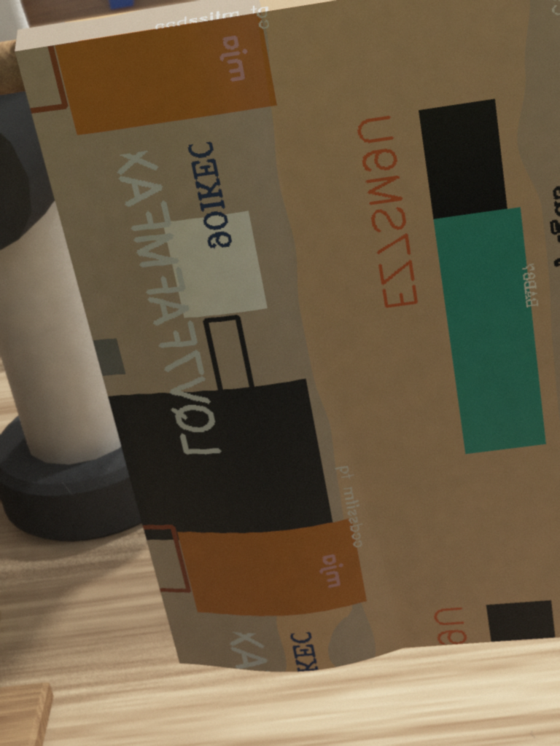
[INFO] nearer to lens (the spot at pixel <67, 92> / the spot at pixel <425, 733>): spot at pixel <67, 92>
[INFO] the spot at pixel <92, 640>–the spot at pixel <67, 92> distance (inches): 13.2
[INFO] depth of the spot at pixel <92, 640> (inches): 28.0
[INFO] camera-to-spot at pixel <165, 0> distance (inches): 105.6
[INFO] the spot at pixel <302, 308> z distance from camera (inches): 18.6
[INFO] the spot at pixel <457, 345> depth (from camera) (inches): 18.7
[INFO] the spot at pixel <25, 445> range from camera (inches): 31.4
